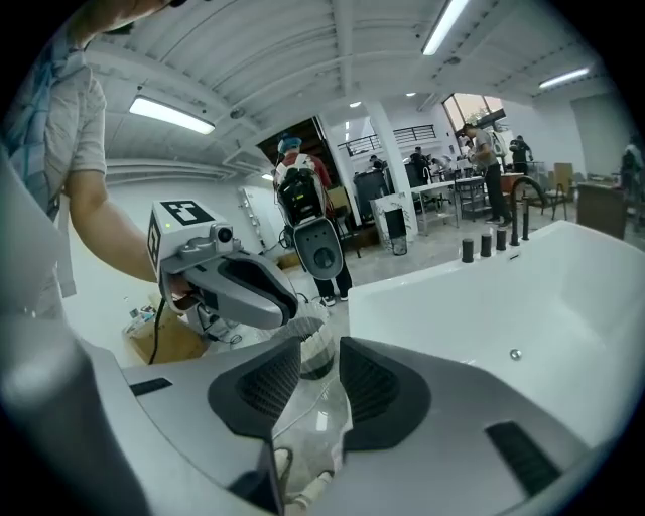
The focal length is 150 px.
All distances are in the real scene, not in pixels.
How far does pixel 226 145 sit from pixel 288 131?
4.046ft

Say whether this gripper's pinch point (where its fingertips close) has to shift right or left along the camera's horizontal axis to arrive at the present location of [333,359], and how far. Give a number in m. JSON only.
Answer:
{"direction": "right", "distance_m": 0.091}

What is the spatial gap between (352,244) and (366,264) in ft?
2.148

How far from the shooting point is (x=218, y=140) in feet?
6.229

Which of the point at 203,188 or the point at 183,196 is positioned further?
the point at 203,188

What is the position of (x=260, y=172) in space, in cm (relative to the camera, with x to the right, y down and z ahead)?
(-169.4, -258.1, 384.2)

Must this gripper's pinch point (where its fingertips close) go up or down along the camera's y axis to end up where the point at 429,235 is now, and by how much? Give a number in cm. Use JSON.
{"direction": "up", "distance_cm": 50.4}

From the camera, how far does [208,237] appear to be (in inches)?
6.27

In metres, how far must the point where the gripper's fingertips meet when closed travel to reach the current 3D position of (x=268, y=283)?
0.084

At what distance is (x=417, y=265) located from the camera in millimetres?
1573

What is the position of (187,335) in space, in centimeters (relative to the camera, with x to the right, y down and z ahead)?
(-132.8, 73.4, 116.1)

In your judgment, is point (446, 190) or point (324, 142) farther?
point (324, 142)

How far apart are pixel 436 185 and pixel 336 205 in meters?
1.722

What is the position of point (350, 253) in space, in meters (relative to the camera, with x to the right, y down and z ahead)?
(0.546, -0.159, 2.661)

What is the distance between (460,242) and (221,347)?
10.472 ft

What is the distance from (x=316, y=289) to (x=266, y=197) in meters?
4.516

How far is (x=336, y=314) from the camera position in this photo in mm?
1363

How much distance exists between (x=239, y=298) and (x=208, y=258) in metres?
0.072

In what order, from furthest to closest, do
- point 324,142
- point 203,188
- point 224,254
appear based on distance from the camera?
point 324,142 > point 203,188 > point 224,254

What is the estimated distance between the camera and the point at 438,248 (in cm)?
171.7

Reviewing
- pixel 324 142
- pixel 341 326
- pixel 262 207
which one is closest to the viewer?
pixel 341 326

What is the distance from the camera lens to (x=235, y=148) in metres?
2.319

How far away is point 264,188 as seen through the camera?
491.9 cm

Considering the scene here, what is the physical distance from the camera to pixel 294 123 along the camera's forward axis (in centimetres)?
215.9

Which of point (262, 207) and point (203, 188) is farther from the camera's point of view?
point (262, 207)

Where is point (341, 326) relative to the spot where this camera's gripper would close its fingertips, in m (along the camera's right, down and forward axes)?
(0.188, 0.477, 1.099)

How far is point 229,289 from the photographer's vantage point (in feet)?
0.408
